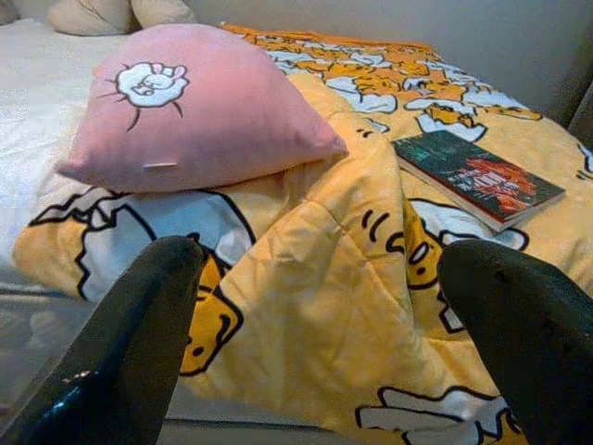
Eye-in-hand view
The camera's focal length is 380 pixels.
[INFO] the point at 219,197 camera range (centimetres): 41
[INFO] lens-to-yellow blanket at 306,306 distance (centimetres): 39
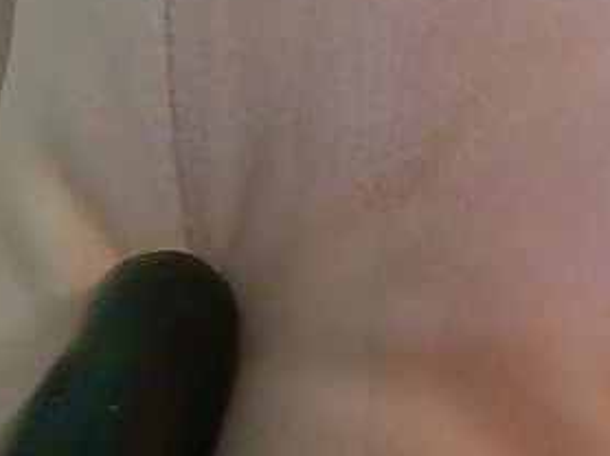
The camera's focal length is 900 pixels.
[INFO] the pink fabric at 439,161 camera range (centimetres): 8
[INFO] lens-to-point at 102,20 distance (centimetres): 10
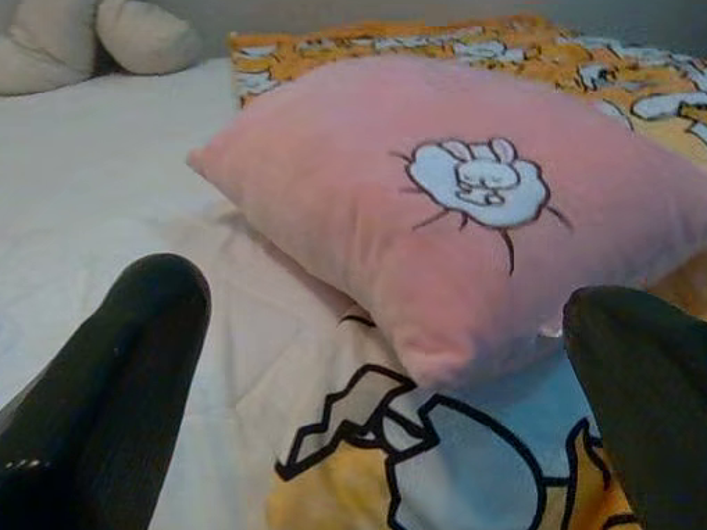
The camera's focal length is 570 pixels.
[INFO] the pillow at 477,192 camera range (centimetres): 31
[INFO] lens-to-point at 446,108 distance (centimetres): 37
